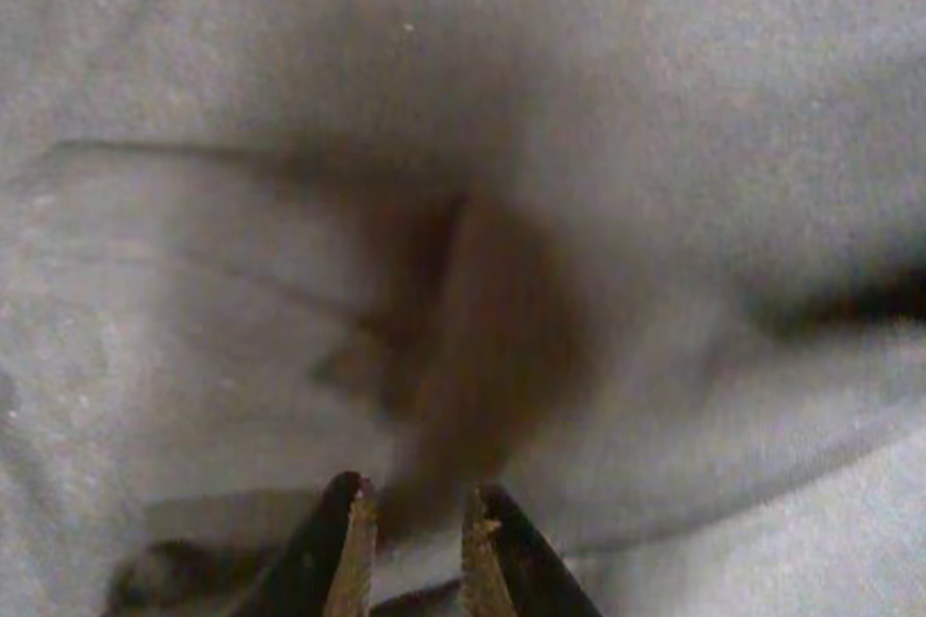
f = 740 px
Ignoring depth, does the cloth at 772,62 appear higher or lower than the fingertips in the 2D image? Higher.
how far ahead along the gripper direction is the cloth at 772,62 8.3 cm.
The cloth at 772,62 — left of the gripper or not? No.
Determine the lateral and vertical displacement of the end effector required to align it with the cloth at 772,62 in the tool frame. Right 7.3 cm, up 4.0 cm.
